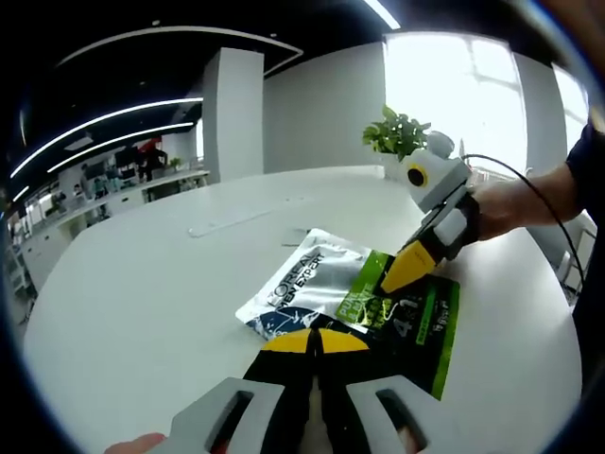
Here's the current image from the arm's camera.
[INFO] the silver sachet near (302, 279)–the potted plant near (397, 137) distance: 85.2 cm
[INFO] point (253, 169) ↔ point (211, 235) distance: 257.8 cm
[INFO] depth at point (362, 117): 215.6 cm
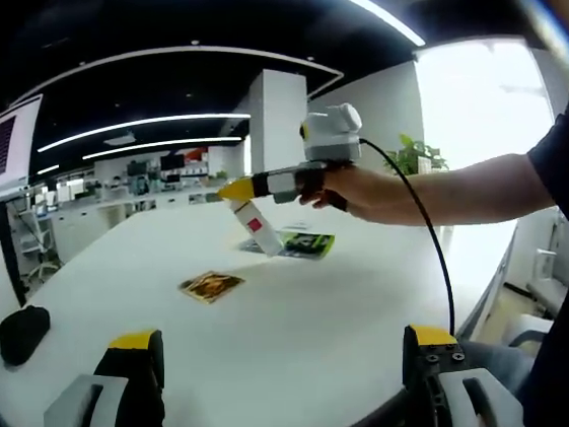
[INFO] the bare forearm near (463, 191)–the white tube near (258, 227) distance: 26.4 cm
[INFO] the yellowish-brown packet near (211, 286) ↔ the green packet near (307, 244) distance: 19.2 cm
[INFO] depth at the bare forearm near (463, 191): 17.6 cm
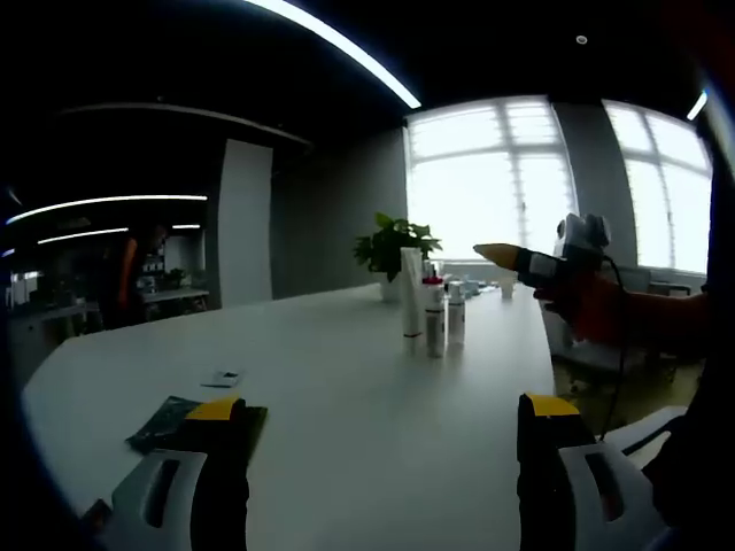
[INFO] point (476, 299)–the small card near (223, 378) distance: 97.3 cm
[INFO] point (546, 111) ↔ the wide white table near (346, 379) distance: 283.4 cm
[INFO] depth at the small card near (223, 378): 31.3 cm
